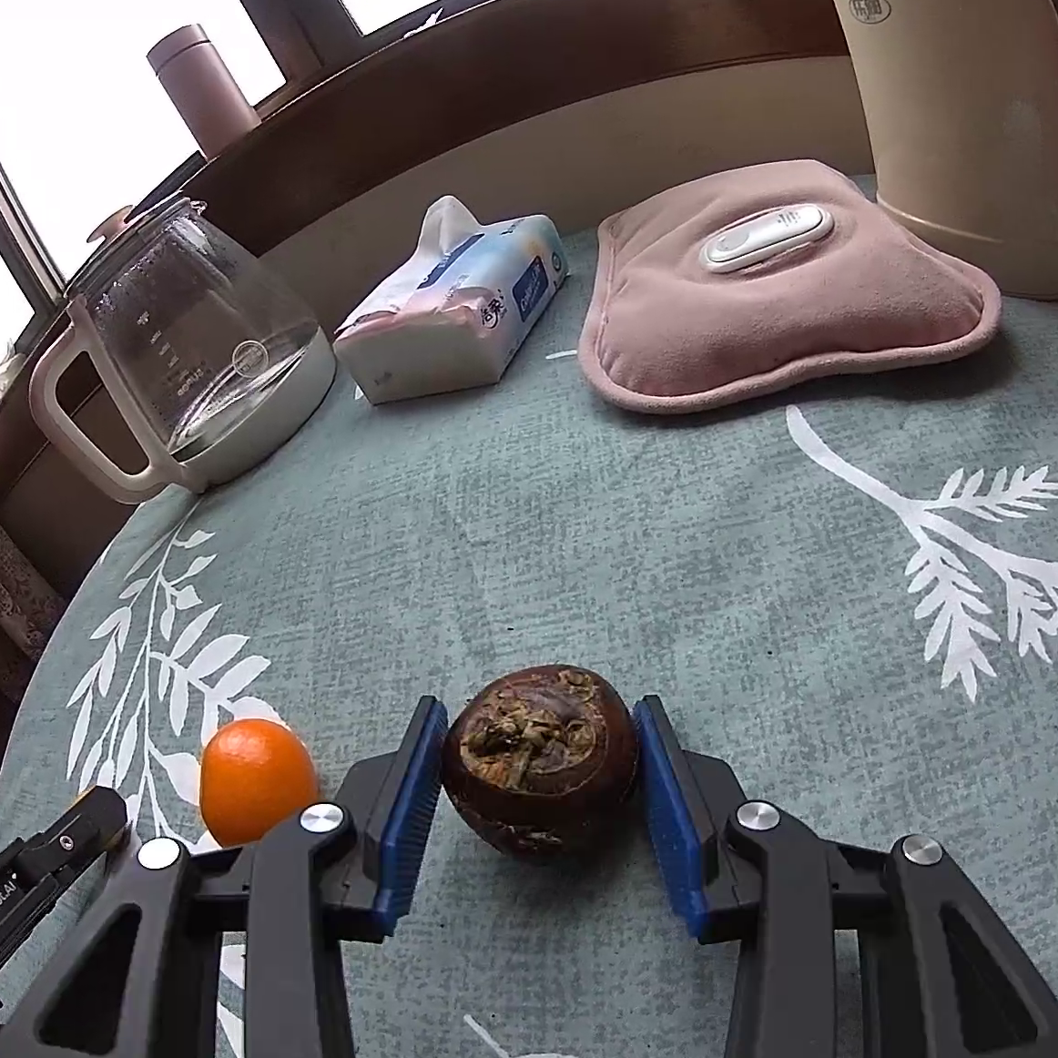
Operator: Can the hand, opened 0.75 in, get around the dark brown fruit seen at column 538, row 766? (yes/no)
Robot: no
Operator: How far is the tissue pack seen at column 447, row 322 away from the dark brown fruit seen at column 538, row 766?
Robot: 8.3 in
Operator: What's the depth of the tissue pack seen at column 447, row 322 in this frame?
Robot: 9.4 in
